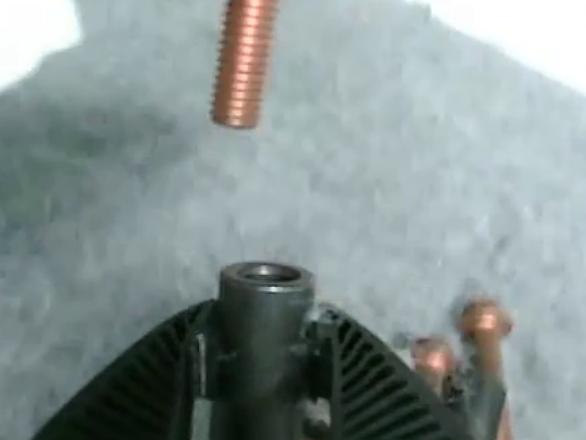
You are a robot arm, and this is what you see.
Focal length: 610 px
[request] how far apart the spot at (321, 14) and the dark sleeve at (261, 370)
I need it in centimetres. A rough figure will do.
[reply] 33
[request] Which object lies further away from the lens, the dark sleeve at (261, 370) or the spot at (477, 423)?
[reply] spot at (477, 423)
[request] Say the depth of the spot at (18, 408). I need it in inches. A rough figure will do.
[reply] 7
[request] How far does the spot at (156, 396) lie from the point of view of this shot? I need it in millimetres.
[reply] 96
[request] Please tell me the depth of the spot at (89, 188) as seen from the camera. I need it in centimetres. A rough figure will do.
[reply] 25
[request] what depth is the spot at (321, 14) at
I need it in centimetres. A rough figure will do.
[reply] 40
